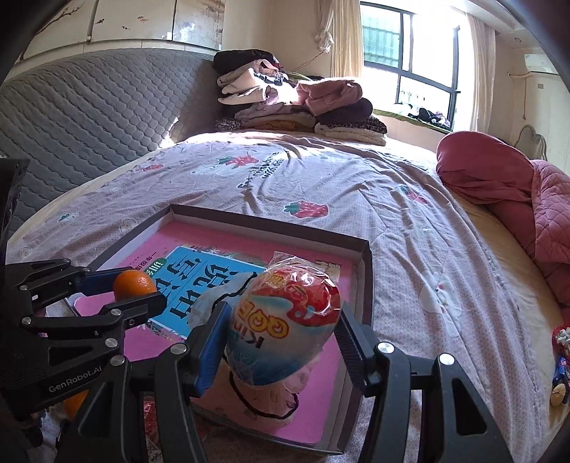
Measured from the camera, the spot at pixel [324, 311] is 3.7 inches away.
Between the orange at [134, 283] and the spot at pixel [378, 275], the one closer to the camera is the orange at [134, 283].
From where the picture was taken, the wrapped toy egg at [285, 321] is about 3.5 inches away.
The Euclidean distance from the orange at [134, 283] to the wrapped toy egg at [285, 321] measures 4.6 inches.
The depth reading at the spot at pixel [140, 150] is 28.3 inches.
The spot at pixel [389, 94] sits 88.1 inches from the camera.
